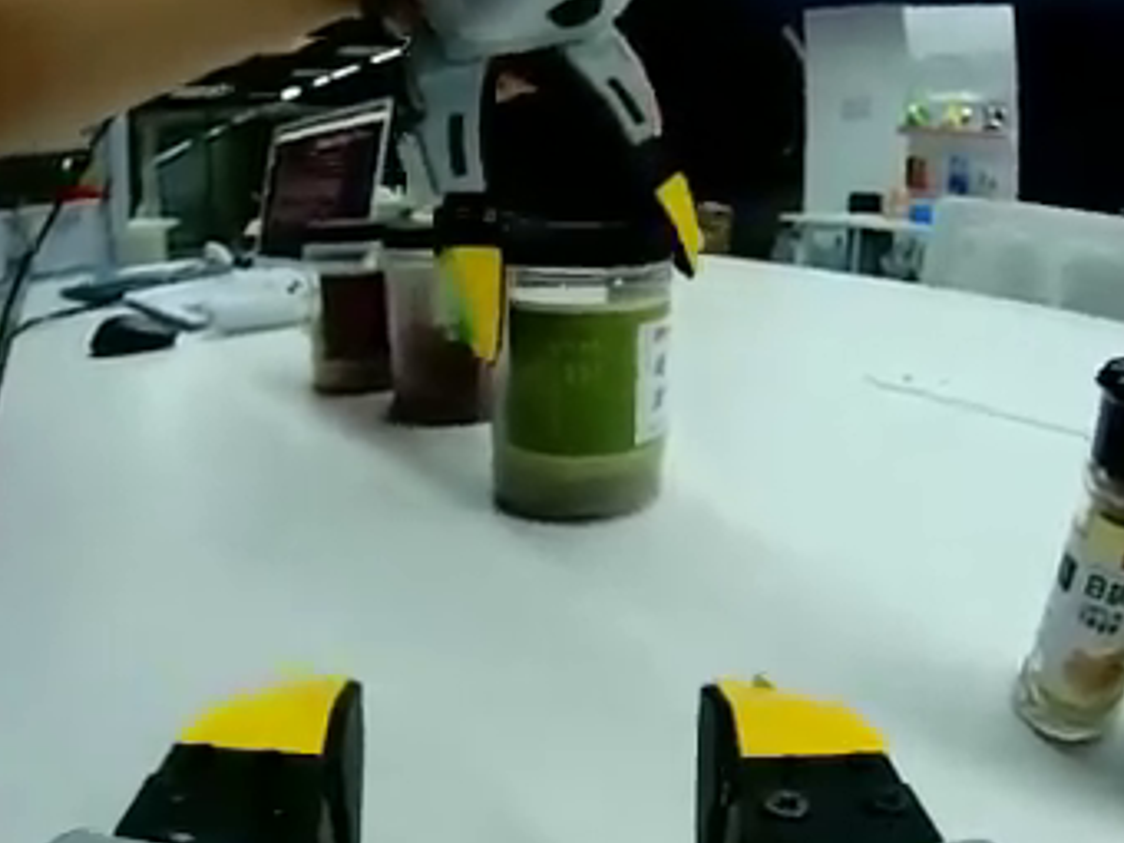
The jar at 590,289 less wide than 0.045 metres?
no
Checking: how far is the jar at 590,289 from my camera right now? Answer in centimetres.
28.6
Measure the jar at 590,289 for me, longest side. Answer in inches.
4.9
